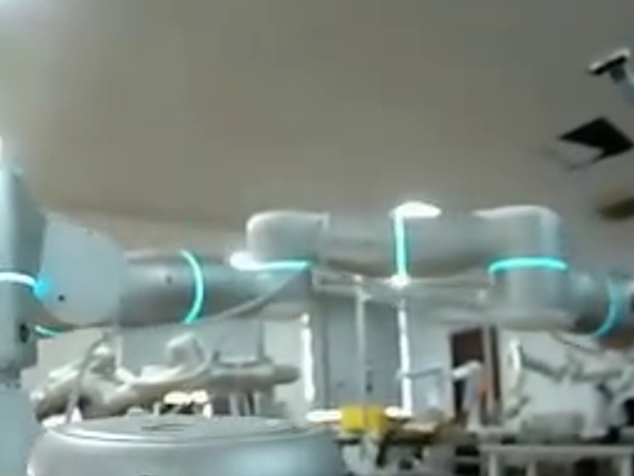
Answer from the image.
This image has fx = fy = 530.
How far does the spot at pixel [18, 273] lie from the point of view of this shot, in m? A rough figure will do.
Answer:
0.4m
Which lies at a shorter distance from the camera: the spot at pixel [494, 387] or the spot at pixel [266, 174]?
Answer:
The spot at pixel [266, 174]
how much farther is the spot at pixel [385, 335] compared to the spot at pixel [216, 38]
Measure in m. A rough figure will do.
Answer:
2.9m
